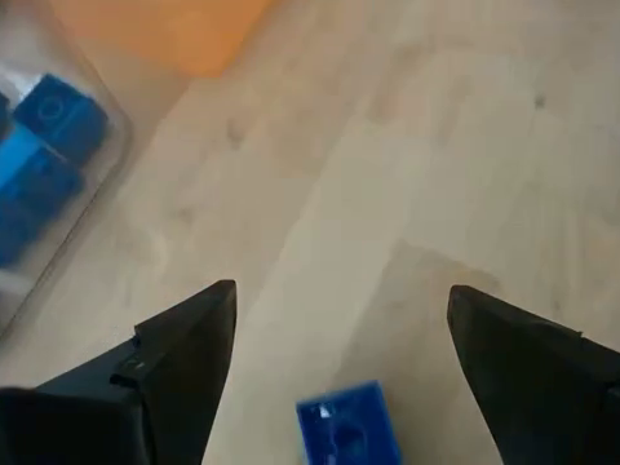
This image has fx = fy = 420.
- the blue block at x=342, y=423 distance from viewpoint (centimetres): 14.7
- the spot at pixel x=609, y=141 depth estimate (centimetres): 19.3
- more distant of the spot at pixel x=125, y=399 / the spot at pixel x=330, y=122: spot at pixel x=330, y=122
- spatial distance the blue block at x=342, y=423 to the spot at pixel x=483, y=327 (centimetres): 7.8
